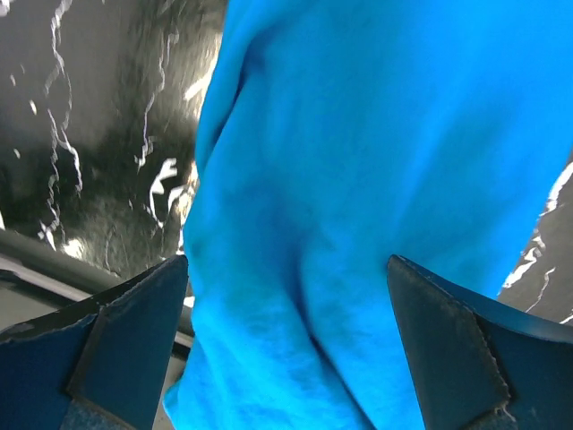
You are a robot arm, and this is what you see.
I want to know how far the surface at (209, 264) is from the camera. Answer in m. 0.148m
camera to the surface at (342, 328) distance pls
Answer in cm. 15.6cm
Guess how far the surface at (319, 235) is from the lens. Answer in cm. 14.8cm
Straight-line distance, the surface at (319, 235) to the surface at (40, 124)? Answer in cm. 16.0cm
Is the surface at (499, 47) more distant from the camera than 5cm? yes
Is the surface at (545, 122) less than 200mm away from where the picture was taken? yes
